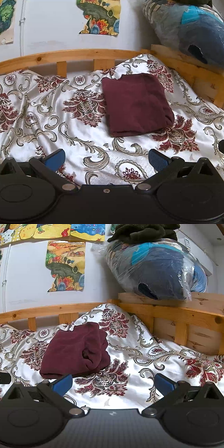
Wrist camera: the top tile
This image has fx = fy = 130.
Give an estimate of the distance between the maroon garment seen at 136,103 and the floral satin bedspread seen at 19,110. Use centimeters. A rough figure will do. roughly 38 cm
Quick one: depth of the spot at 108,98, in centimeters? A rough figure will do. It's 40 cm away.
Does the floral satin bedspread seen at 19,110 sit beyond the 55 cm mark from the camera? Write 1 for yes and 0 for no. 0
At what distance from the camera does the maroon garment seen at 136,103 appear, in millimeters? That's 375 mm.
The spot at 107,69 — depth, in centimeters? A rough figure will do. That's 67 cm.
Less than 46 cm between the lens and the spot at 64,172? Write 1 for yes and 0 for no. 1
